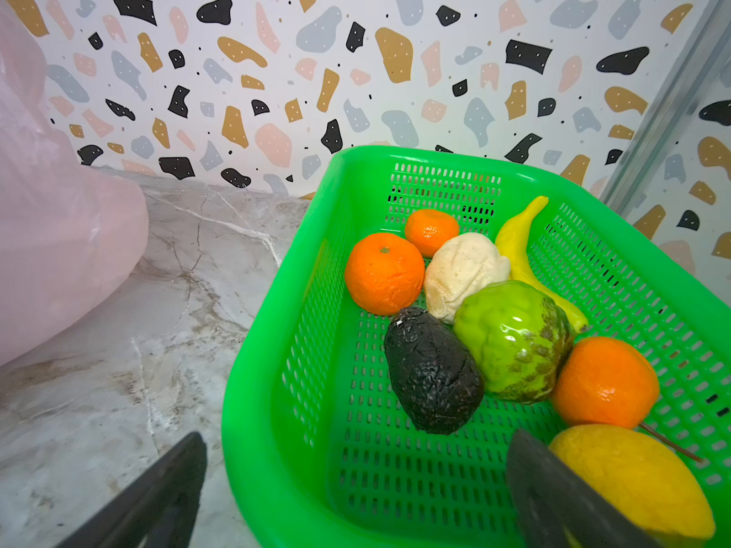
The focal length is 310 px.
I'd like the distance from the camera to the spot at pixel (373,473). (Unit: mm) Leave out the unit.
183
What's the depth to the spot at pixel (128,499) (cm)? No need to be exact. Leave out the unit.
7
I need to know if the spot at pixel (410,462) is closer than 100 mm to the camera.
nope
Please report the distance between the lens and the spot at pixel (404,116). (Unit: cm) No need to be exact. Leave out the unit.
43
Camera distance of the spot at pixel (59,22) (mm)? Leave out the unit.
397
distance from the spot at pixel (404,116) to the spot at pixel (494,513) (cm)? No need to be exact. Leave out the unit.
42
